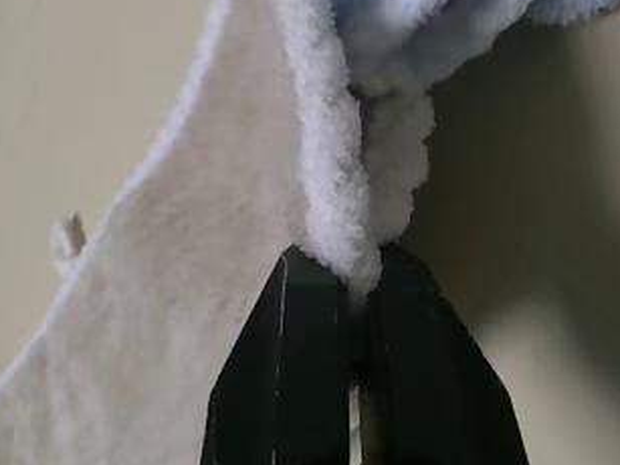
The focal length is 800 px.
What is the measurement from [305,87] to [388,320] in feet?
0.12

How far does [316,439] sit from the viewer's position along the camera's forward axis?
81 millimetres

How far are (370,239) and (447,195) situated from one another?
0.05 meters

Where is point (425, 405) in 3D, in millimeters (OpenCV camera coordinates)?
(12, 18, 85)

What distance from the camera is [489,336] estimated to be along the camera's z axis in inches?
5.62

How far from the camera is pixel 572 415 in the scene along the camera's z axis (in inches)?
4.99

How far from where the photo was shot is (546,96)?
13.7 cm

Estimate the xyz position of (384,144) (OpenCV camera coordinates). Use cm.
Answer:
(1.2, -1.4, 12.6)

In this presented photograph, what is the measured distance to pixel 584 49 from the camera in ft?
0.43

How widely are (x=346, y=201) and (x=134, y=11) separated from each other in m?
0.26

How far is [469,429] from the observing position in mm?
83

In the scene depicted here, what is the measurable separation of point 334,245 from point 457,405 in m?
0.03

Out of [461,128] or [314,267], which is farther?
[461,128]

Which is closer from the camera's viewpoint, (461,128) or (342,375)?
(342,375)

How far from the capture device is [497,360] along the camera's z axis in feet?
0.46

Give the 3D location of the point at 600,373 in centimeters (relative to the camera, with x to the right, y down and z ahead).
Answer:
(4.4, 2.1, 12.3)

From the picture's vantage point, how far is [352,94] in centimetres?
12.5

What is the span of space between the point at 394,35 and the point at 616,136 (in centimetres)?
3.9

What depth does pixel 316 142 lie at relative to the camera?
11.2 cm
